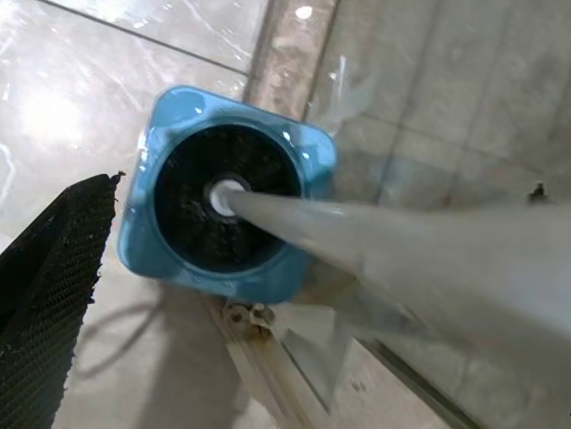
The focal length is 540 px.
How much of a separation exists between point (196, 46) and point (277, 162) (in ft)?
0.642

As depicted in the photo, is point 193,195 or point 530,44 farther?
point 530,44

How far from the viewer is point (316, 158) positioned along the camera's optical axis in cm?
29.3

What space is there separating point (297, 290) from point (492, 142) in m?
0.274

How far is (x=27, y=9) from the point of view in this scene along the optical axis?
1.334ft

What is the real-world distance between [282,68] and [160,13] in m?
0.109

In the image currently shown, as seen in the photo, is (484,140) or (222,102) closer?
(222,102)

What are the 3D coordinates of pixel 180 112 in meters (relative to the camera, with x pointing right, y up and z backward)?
(-0.053, 0.051, -0.274)

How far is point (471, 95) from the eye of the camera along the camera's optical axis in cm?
48.0

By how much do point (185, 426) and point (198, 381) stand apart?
0.143 feet

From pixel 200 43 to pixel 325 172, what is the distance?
206 mm

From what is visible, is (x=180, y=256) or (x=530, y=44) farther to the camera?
(x=530, y=44)

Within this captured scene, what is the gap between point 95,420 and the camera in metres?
0.461

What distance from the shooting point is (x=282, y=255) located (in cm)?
29.9

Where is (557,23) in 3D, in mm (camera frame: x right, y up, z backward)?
(237, 167, -491)

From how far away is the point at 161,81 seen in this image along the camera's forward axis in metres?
0.436

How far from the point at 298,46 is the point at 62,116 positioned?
0.624ft

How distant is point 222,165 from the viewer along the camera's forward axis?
0.946 ft

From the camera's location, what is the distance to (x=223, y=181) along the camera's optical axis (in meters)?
0.290

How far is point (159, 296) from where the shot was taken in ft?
1.515

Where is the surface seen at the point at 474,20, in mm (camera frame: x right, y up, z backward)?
(158, 163, -471)
